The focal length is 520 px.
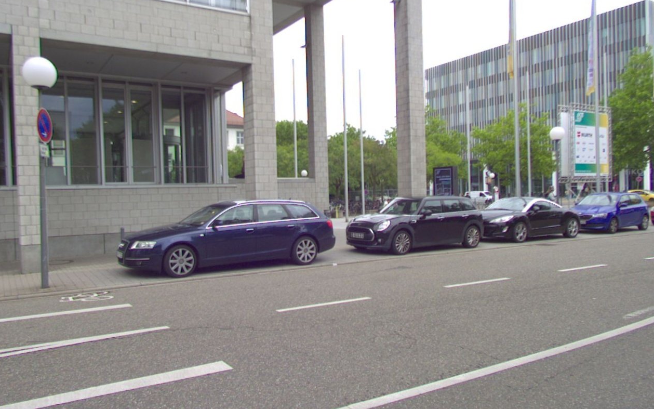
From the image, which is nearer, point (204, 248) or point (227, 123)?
point (204, 248)

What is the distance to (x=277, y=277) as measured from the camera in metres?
9.72

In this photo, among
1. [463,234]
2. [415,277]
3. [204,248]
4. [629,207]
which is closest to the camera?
[415,277]

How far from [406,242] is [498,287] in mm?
5157

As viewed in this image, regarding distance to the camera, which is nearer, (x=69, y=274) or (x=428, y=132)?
(x=69, y=274)

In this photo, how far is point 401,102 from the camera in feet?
54.3

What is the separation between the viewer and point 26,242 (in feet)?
33.6

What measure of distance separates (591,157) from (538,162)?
1102 inches

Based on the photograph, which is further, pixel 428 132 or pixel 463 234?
pixel 428 132

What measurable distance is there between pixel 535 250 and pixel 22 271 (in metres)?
12.0

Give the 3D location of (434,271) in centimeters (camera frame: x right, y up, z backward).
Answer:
(204, -123, -1001)

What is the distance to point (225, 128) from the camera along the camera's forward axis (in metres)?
16.1

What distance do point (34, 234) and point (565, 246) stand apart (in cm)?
1329

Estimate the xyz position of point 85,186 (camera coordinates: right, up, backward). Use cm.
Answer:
(-632, 45, -1326)

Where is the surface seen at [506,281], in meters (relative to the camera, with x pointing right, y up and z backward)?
(2.91, -1.21, -8.60)

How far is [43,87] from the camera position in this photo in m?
8.74

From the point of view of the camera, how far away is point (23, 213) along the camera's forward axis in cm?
1061

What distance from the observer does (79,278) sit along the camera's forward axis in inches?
376

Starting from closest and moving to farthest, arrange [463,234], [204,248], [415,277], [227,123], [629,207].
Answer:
1. [415,277]
2. [204,248]
3. [463,234]
4. [227,123]
5. [629,207]

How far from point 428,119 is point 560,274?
8.24 metres

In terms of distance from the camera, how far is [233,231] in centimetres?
1040

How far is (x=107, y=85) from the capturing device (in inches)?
550

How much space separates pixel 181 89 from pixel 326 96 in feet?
24.0
